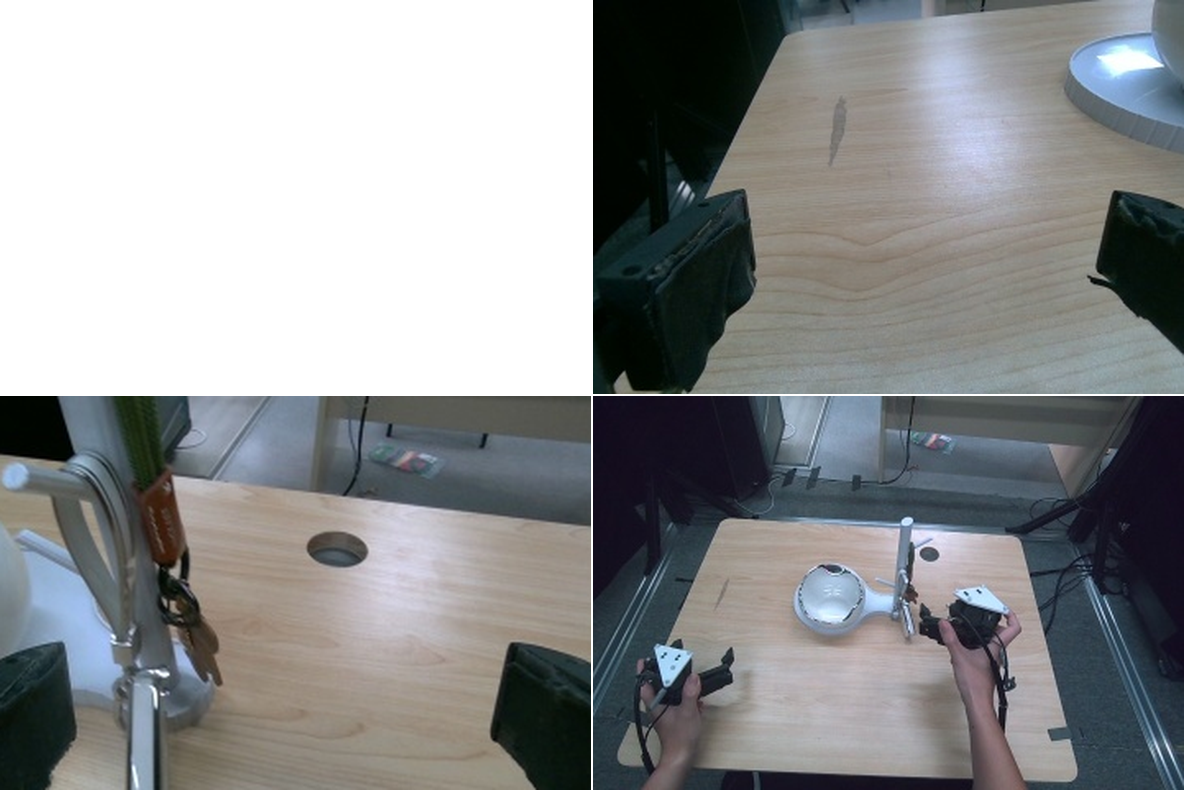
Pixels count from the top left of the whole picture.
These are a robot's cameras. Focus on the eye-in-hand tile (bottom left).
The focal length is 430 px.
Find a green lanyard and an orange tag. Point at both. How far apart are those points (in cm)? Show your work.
Green lanyard: pixel (140, 434), depth ~ 14.0 cm
Orange tag: pixel (160, 518), depth ~ 16.2 cm
Gap in the image plane ~ 2.2 cm
Depth gap = 16.2 - 14.0 = 2.2 cm
Distance = sqrt(gap in the image plane**2 + depth gap**2) = sqrt(2.2**2 + 2.2**2) = 3.1 cm
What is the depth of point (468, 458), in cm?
179.6
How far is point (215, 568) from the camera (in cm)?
33.8
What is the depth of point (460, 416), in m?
1.183
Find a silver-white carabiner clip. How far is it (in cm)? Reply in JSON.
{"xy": [144, 767], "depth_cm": 18.0}
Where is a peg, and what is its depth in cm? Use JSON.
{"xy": [42, 479], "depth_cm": 11.5}
